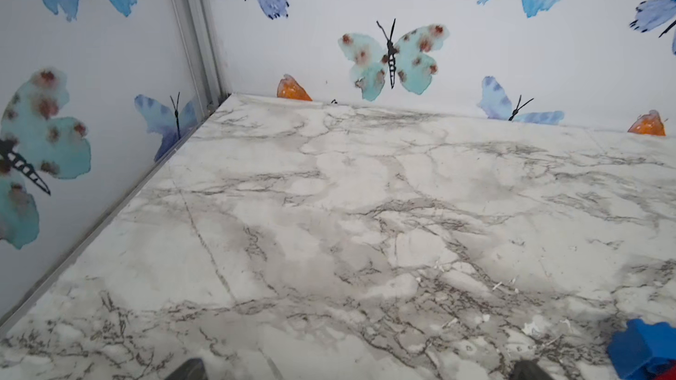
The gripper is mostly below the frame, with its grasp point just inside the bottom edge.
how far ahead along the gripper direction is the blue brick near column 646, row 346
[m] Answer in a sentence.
For the fingertips to be even with the blue brick near column 646, row 346, the arm must advance 0.062 m.
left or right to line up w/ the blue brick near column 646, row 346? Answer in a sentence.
To bring the tool in line with the blue brick near column 646, row 346, nudge it right.
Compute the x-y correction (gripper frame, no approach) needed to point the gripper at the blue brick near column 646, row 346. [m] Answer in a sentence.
To line the gripper up with the blue brick near column 646, row 346 in its own frame, it should move 0.170 m to the right and 0.067 m down.
